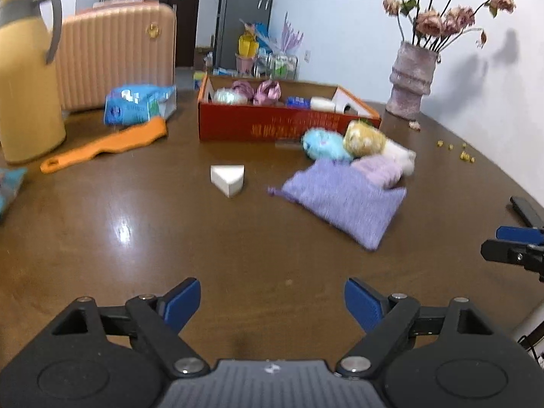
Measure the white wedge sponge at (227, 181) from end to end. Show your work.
Real size ≈ 4.5 cm
Endpoints: (210, 181), (244, 181)
Apparent size = 244 − 210 = 34 px
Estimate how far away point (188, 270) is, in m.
0.254
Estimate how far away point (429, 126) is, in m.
0.776
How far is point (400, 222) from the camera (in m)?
0.357
